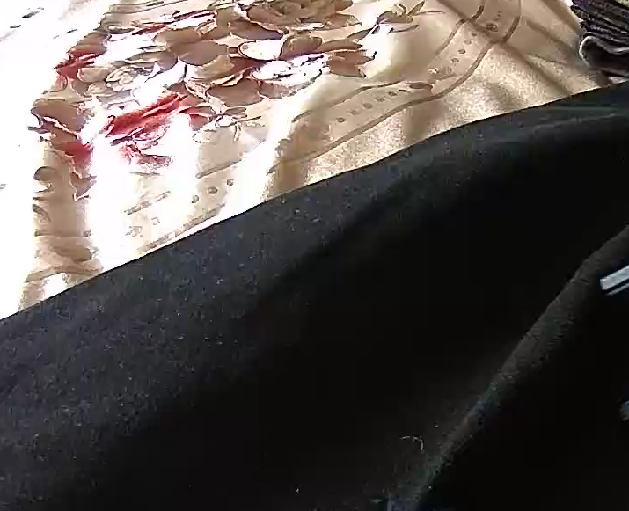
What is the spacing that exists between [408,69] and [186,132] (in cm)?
14.1

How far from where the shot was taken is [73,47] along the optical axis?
1.704 ft

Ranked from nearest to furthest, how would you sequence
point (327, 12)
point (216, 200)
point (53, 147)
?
point (216, 200), point (53, 147), point (327, 12)

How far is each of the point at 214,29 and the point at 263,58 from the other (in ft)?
0.294

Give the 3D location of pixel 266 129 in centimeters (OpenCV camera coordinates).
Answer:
(-2.7, -6.9, 35.2)

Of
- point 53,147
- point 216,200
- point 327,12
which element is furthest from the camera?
point 327,12

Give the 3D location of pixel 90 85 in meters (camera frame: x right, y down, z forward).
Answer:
(-0.162, -0.125, 0.442)

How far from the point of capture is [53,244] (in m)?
0.293

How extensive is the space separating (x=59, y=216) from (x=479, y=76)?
250mm

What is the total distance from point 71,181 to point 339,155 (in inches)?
5.65

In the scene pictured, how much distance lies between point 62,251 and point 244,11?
318mm

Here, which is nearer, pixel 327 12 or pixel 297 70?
pixel 297 70

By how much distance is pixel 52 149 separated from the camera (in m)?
0.368

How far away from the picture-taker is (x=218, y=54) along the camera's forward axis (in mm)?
457

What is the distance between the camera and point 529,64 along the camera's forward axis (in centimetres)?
39.1

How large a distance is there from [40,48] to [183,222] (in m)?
0.365

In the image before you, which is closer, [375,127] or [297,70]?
[375,127]

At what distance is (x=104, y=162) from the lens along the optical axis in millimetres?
350

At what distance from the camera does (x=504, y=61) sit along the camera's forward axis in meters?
0.391

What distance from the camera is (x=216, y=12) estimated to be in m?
0.535

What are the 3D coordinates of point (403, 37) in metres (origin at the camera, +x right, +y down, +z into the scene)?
(0.057, -0.153, 0.436)

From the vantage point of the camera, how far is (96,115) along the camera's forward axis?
0.399 meters
